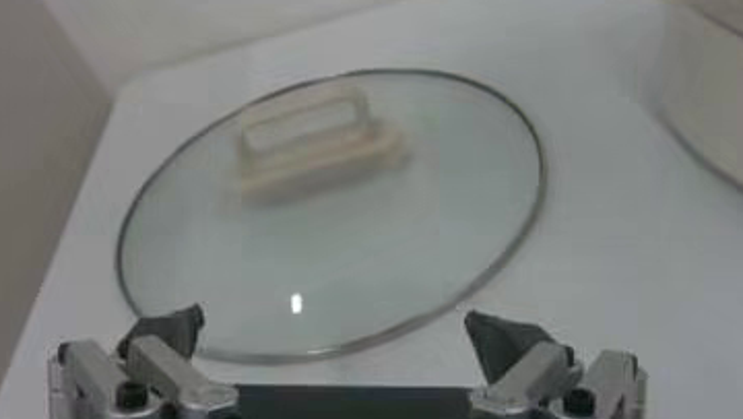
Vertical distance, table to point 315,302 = 0.000 m.
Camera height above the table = 0.278 m.
